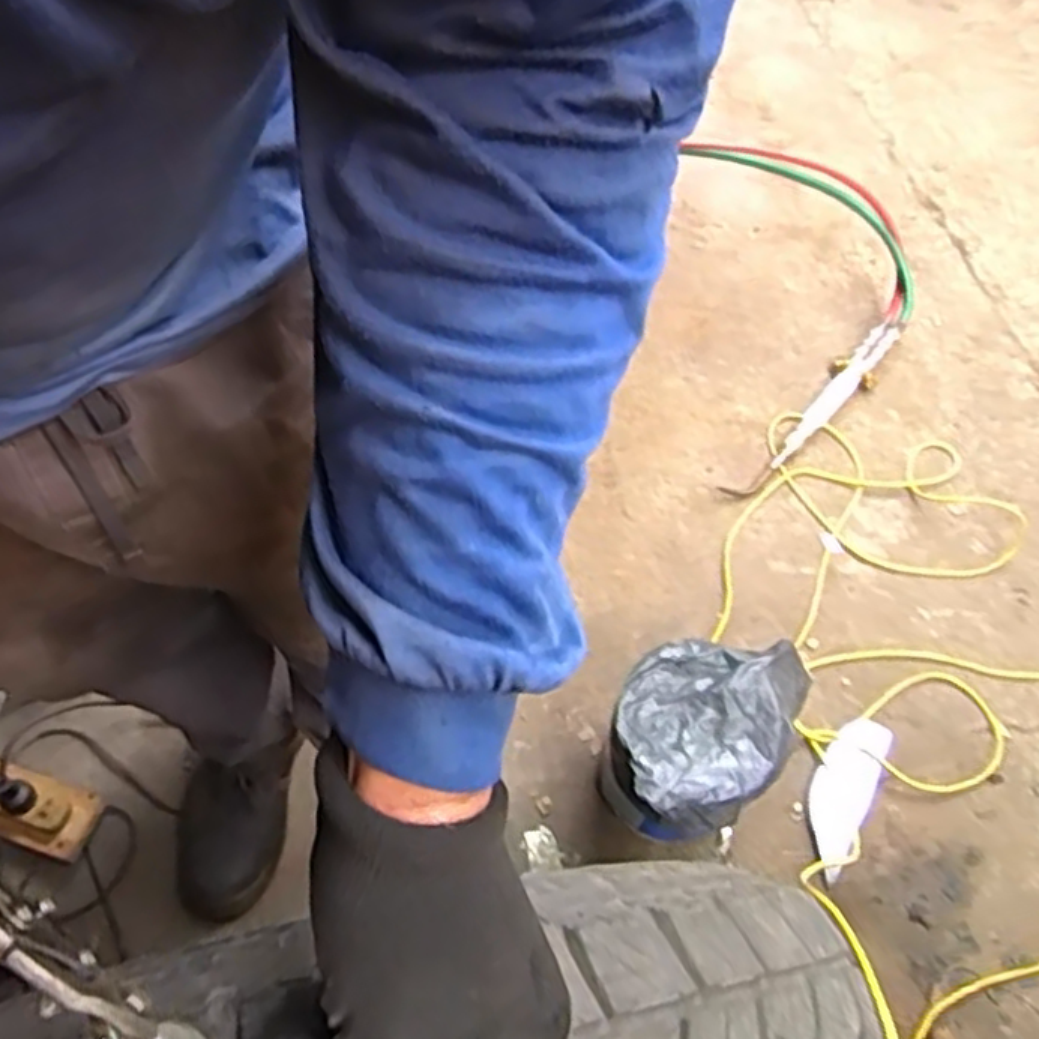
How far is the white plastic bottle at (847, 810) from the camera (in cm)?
109.5
